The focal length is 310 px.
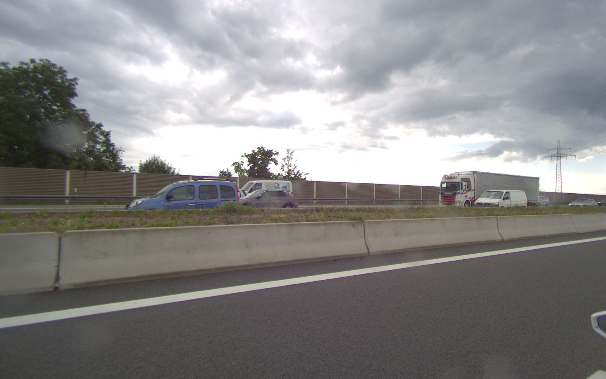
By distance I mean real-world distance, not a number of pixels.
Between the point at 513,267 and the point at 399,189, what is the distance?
138 feet

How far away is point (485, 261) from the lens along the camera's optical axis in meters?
6.88

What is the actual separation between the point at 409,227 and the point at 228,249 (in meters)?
5.05

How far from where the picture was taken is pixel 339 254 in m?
7.12

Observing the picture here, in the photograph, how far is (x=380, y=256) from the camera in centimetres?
717

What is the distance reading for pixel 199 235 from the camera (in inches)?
226

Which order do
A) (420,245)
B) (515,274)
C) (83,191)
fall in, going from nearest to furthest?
1. (515,274)
2. (420,245)
3. (83,191)

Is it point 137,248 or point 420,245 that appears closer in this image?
point 137,248

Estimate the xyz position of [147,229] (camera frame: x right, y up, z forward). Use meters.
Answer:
(-2.68, -0.61, 5.30)

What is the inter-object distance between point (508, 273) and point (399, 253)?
2320mm

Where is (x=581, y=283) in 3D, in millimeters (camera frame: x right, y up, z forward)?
(4726, -1510, 5318)

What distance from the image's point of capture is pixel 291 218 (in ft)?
27.1

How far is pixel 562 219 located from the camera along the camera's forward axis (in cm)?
1354

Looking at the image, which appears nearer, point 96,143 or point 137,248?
point 137,248

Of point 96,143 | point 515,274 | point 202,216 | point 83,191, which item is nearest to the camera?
point 515,274

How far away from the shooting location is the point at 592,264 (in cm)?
684

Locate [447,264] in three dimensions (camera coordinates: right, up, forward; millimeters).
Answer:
(3080, -1511, 6743)

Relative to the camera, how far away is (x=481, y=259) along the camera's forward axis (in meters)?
7.08

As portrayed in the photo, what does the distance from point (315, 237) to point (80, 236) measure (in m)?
4.33

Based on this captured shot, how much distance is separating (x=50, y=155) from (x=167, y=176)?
10580 millimetres

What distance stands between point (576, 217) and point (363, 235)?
12.8m

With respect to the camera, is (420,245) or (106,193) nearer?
(420,245)

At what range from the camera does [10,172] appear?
81.2 ft
